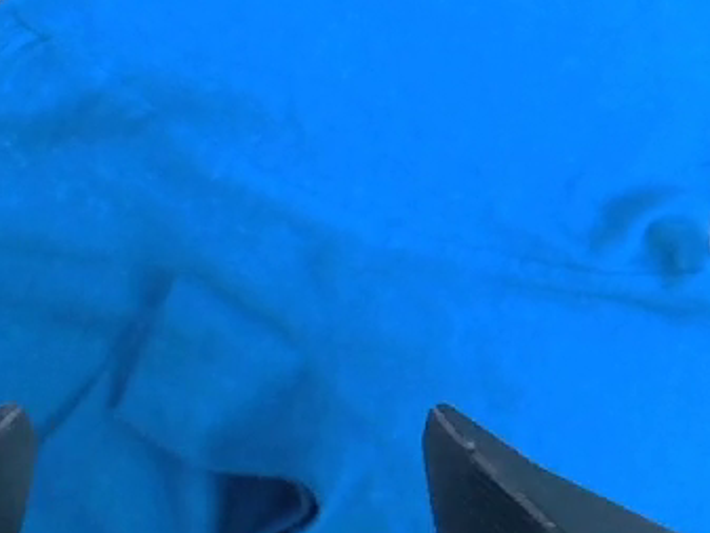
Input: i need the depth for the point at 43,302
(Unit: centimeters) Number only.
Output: 20.7
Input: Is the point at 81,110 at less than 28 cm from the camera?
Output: Yes.
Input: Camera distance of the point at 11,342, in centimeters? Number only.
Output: 20.4
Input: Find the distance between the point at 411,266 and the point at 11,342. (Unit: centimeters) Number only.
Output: 11.3
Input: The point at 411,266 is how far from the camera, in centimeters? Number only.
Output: 24.1
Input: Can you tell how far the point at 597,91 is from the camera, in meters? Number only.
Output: 0.261
